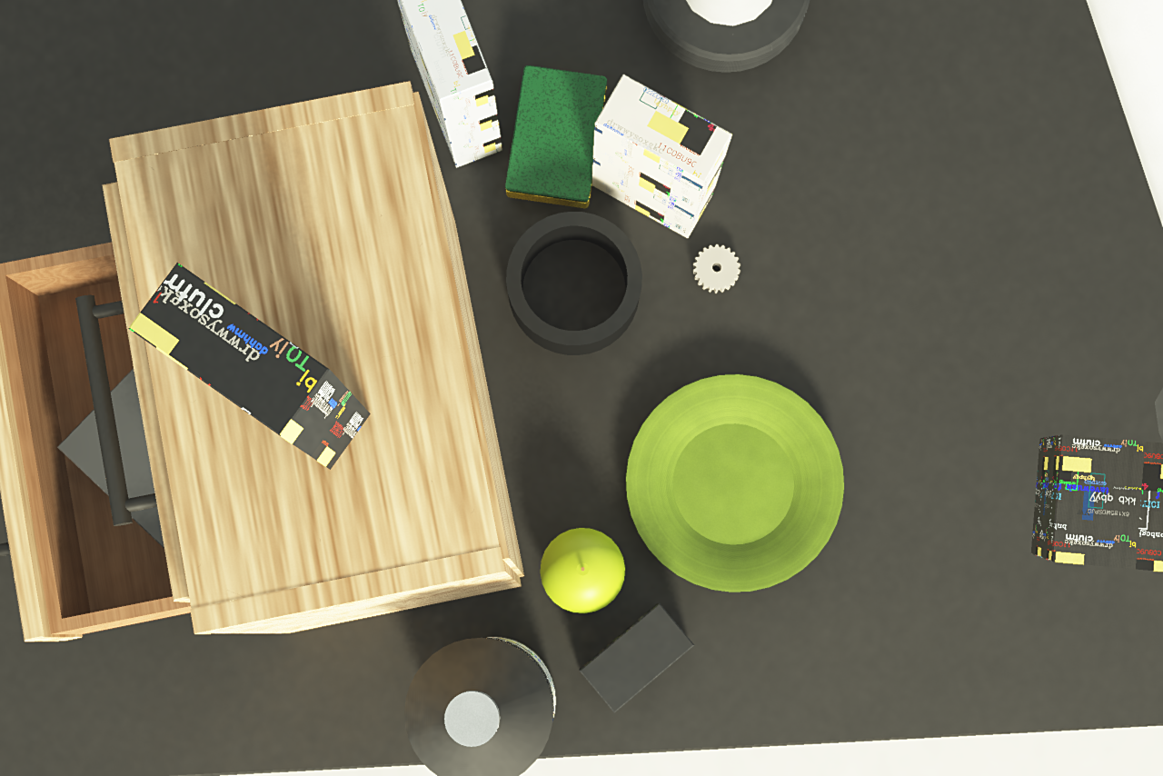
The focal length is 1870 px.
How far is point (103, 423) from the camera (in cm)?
107.9
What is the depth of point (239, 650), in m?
1.342
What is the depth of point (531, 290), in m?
1.377
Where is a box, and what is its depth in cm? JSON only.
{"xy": [251, 365], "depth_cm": 84.9}
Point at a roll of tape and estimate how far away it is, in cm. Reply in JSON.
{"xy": [565, 232], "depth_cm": 135.3}
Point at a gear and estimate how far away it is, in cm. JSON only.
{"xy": [722, 263], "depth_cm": 137.0}
